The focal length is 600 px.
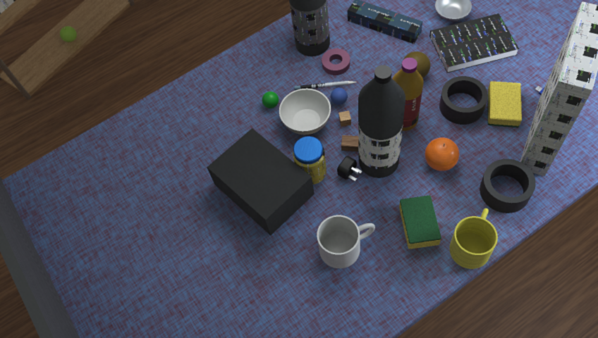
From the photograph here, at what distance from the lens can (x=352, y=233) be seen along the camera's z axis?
1.220 metres

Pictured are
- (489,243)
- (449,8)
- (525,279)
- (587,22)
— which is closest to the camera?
(587,22)

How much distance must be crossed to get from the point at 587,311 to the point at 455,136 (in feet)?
2.948

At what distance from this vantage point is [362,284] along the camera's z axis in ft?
3.879

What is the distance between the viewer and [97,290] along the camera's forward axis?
1.227 m

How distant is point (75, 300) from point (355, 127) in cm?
70.5

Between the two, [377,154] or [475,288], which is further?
[475,288]

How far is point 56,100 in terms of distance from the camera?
244.0cm

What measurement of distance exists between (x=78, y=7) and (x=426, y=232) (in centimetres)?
211.4

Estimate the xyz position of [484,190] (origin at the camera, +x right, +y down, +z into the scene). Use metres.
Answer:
(0.380, 0.044, 1.220)

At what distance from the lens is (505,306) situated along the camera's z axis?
1864 millimetres

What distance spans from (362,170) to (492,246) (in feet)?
1.040

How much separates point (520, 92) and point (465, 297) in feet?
2.632

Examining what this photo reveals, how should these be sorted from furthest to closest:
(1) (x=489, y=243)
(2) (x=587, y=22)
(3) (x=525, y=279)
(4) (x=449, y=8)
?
(3) (x=525, y=279) > (4) (x=449, y=8) > (1) (x=489, y=243) > (2) (x=587, y=22)

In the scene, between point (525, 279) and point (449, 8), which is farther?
point (525, 279)

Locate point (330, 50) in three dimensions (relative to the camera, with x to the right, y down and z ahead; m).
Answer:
(0.077, -0.291, 1.460)

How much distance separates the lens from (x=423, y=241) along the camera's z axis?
118.2 centimetres

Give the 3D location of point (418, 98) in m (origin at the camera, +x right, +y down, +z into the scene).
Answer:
(0.252, -0.149, 1.255)

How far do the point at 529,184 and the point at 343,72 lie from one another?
507mm

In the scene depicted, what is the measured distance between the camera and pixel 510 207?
1.204 meters

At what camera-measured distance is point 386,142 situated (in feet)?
3.842

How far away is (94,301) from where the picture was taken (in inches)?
47.84

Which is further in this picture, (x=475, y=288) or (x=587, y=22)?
(x=475, y=288)
